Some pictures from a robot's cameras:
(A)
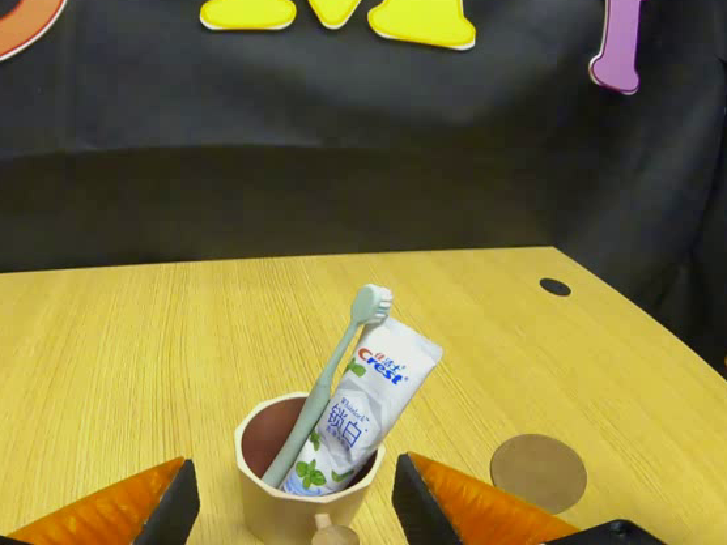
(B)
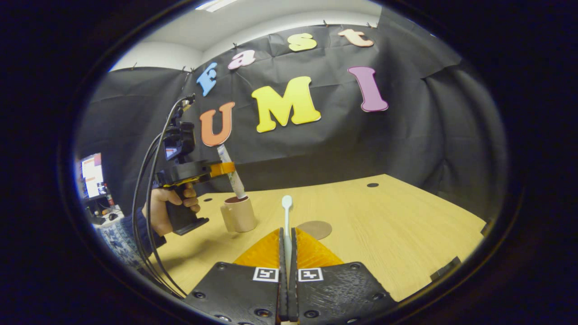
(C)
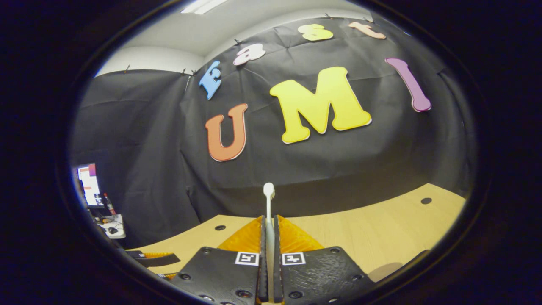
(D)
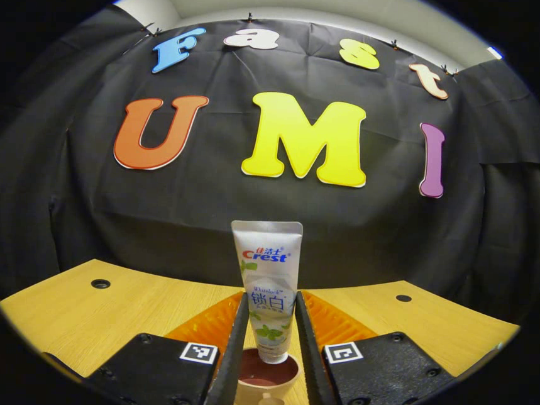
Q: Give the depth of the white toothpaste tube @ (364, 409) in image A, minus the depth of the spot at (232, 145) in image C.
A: -498 mm
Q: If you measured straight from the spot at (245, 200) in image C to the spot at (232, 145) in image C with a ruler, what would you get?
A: 317 mm
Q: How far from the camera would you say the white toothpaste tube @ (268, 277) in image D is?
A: 116 mm
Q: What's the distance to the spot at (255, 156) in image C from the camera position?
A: 608 mm
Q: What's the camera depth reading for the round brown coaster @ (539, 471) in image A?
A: 275 mm
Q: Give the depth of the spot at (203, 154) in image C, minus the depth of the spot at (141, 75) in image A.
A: 392 mm
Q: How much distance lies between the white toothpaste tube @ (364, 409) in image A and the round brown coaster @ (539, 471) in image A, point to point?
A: 203 mm
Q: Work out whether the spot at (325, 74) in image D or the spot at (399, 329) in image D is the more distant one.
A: The spot at (325, 74) in image D
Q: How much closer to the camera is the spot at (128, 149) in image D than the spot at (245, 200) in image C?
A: 148 mm
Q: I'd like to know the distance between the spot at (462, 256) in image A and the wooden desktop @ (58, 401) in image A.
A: 574 mm
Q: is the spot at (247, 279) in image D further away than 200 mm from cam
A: No
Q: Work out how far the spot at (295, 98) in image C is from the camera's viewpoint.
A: 532 mm
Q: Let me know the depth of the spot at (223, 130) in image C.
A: 718 mm
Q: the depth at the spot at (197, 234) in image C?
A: 427 mm
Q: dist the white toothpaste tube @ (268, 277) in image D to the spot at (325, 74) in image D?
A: 703 mm
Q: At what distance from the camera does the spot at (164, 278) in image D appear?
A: 455 mm
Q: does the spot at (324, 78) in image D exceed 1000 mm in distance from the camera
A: No
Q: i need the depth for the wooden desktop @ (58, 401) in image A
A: 260 mm
